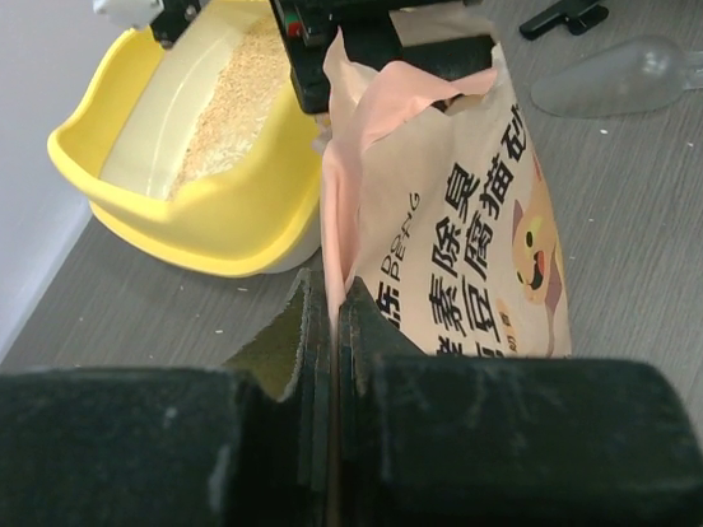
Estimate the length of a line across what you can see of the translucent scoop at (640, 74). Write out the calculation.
True span ≈ 5.8 cm
Opposite edges: (632, 40), (650, 110)
Span in pixels = √((650 - 632)² + (110 - 40)²) = 72 px
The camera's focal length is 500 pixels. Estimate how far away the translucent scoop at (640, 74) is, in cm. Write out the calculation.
Depth = focal length · true span / span in pixels = 500 · 5.8 / 72 = 40.3 cm
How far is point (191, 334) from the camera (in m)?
0.500
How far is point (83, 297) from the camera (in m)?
0.577
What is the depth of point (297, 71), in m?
0.208
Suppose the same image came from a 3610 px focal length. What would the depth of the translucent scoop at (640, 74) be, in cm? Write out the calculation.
Depth = focal length · true span / span in pixels = 3610 · 5.8 / 72 = 290.8 cm
